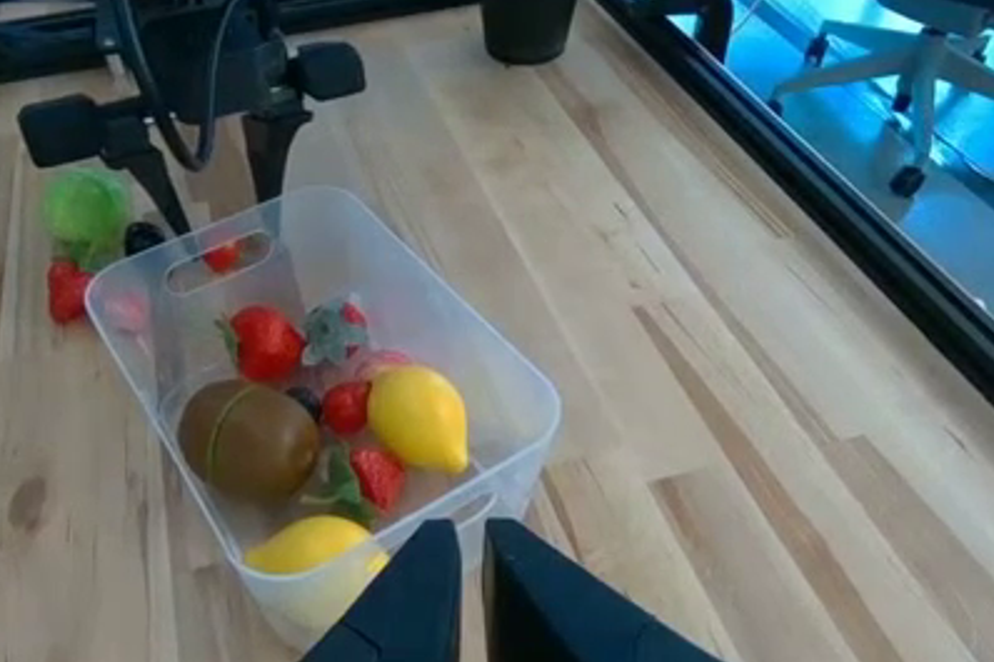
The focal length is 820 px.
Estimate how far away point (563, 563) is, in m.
0.091
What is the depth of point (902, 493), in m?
0.377
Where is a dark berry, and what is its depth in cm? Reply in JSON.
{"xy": [298, 395], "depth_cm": 38.7}
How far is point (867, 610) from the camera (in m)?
0.341
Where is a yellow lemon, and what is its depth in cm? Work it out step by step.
Pixel: (415, 400)
Edge pixels: (418, 365), (418, 465)
Apparent size = 465 - 365 = 100 px
Physical size: about 4.1 cm
Distance from the camera = focal length * physical size / apparent size = 820 * 4.1 / 100 = 33.6 cm
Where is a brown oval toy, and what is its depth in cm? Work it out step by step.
Pixel: (248, 433)
Edge pixels: (230, 494), (266, 387)
Apparent size = sqrt((266 - 230)^2 + (494 - 387)^2) = 113 px
Physical size: about 4.9 cm
Distance from the camera = focal length * physical size / apparent size = 820 * 4.9 / 113 = 35.6 cm
